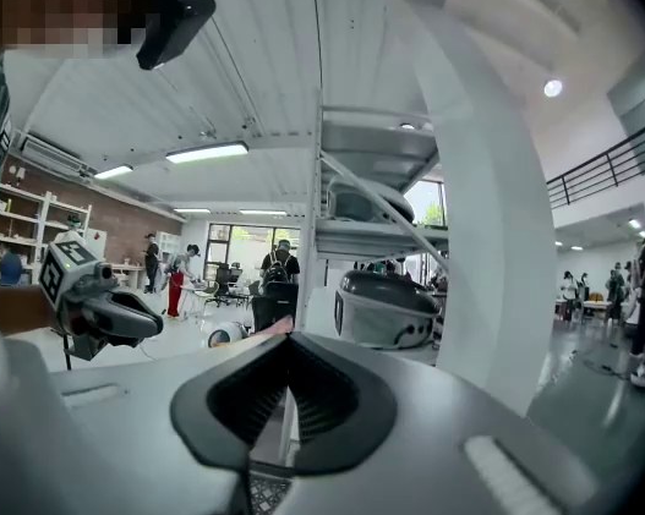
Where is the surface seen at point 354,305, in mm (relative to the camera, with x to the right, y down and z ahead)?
(115, 170, 661)

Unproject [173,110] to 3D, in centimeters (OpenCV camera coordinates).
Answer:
(-175.0, -179.7, 141.1)

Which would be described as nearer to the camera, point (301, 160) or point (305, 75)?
point (305, 75)

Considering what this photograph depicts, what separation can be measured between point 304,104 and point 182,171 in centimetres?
277.6

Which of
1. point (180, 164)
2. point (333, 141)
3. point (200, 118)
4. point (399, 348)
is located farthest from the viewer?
point (180, 164)

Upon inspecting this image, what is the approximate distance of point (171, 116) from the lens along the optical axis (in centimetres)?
150.0

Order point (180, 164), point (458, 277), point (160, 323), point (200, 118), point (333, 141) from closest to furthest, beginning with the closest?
point (160, 323)
point (458, 277)
point (333, 141)
point (200, 118)
point (180, 164)

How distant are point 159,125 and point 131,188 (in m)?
3.060

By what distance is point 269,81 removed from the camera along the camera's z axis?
1.306 m

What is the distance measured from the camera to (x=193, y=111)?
151.7 centimetres

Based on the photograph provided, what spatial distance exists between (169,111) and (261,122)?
3.973 feet

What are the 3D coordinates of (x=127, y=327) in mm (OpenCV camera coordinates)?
(-225, 89, 143)

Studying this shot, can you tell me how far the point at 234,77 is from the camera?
1.197 m

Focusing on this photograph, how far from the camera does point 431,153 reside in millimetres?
818

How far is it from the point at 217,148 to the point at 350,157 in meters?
1.826

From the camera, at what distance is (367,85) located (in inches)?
53.49

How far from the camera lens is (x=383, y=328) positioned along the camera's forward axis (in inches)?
25.70

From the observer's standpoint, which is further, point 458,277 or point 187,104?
point 187,104

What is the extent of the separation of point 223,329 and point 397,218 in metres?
1.360

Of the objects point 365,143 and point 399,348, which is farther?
point 365,143

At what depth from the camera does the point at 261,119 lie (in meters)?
1.829

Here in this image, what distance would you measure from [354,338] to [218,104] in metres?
2.528

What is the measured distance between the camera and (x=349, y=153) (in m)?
0.906
